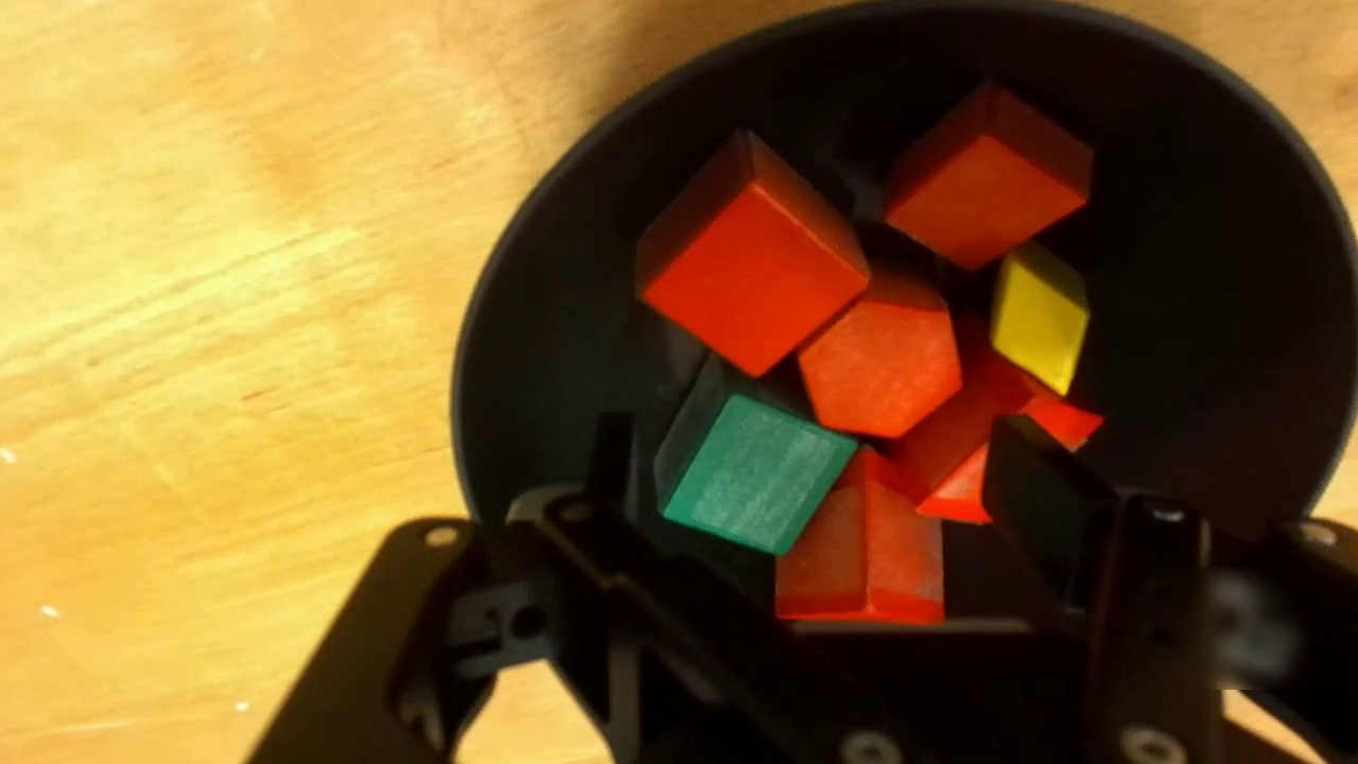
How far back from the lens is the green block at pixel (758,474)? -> 19.4 cm
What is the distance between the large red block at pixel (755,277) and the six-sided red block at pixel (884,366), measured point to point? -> 3.9 cm
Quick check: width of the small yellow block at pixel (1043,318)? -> 2.3 cm
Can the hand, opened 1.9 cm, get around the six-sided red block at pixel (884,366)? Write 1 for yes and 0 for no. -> 0
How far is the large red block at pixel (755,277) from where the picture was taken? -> 16.6 cm
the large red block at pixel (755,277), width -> 4.3 cm
